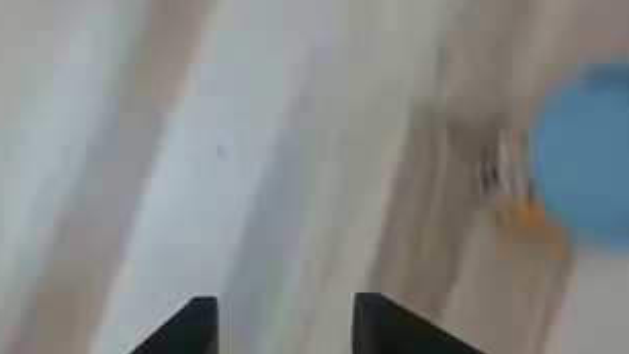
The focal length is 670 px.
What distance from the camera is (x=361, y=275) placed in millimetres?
278

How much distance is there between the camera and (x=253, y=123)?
0.915ft

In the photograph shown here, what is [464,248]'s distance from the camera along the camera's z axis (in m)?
0.283

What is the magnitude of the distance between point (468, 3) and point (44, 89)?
18.3 cm

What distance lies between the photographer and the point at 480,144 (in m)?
0.287

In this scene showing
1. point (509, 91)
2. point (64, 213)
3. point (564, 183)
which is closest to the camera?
point (564, 183)

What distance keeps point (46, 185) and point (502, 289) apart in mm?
195

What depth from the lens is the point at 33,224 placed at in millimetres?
266

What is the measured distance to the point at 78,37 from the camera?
275 mm

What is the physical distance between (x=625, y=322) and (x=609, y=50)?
4.43 inches

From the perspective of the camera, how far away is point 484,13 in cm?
29.3

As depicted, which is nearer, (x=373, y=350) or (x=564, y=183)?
(x=373, y=350)

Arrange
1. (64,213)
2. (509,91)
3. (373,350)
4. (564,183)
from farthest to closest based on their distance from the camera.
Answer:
(509,91) > (64,213) > (564,183) > (373,350)

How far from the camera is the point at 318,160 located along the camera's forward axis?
0.920 feet

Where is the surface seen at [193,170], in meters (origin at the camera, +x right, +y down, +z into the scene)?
(-0.051, -0.003, 0.275)

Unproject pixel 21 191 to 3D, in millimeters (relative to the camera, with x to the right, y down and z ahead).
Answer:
(-124, 6, 267)

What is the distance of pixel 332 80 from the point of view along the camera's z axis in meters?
0.284

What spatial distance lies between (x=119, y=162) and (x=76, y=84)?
38 millimetres

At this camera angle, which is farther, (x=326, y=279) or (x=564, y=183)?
(x=326, y=279)

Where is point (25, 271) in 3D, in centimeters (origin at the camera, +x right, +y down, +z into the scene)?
(-12.1, 4.0, 26.4)

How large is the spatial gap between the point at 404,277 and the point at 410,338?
0.636 ft

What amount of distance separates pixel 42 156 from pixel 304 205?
4.43 inches

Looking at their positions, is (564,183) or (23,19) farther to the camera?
(23,19)
